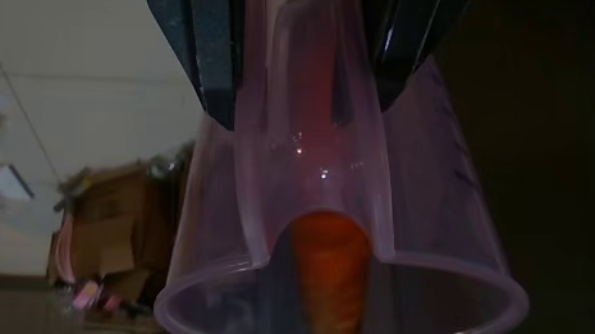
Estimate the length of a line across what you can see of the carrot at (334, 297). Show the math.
True size ~ 1.4 cm
Opposite edges: (304, 303), (367, 292)
Size in the image = sqrt((367 - 304)**2 + (303 - 292)**2) = 64 px
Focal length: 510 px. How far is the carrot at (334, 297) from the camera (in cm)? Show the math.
Distance = focal length * true size / size in the image = 510 * 1.4 / 64 = 11.2 cm
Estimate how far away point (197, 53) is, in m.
0.075
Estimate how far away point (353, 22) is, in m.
0.084
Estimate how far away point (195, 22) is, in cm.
7.1
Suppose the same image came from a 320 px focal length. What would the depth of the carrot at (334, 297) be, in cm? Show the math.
Distance = focal length * true size / size in the image = 320 * 1.4 / 64 = 7.0 cm
